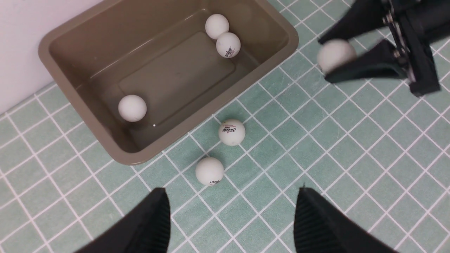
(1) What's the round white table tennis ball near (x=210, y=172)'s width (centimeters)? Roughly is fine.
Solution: Around 4 cm across.
